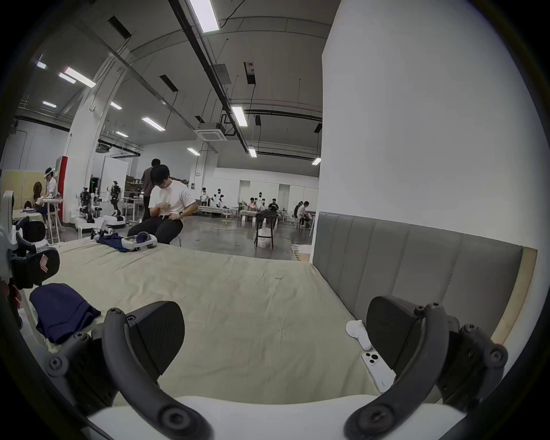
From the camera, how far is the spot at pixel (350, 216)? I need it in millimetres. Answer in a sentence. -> It's roughly 693 mm from the lens.
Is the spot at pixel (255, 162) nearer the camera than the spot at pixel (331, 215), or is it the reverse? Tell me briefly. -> The spot at pixel (331, 215), by the look of it.
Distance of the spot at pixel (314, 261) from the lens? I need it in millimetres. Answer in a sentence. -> The spot at pixel (314, 261) sits about 1104 mm away.
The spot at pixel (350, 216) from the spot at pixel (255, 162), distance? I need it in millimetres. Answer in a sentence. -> I get 7717 mm.
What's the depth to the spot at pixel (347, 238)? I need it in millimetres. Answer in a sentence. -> The spot at pixel (347, 238) sits about 667 mm away.
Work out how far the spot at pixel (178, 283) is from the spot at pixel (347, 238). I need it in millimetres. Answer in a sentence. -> I get 775 mm.
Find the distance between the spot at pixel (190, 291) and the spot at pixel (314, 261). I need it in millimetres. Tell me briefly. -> Estimated: 816 mm.
